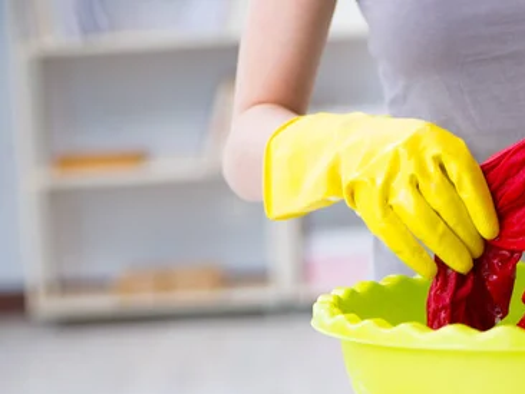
Width across the yellow rubber glove located at (386, 182), please. Answer in m. 0.10 metres
Find the distance between the yellow rubber glove located at (386, 182) and the camera. Answer in m. 1.73 metres
